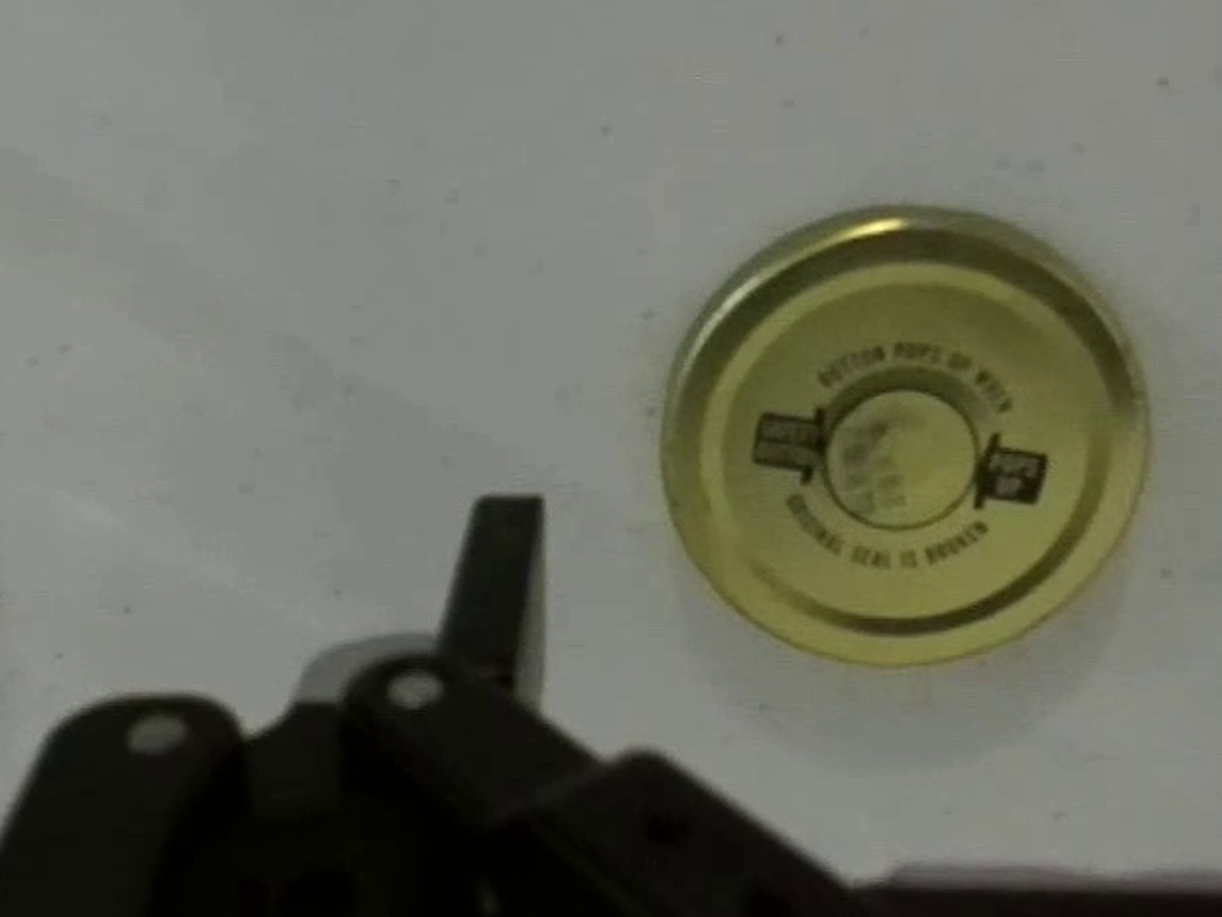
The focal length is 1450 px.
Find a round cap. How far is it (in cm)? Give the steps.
Pixel: (903, 411)
Endpoints: (665, 435), (1146, 435)
Apparent size = 1146 - 665 = 481 px
Physical size ~ 6.5 cm
Depth = focal length * physical size / apparent size = 1450 * 6.5 / 481 = 19.6 cm
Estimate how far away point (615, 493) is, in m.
0.213
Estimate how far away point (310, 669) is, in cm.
21.1
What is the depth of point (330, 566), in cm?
21.9
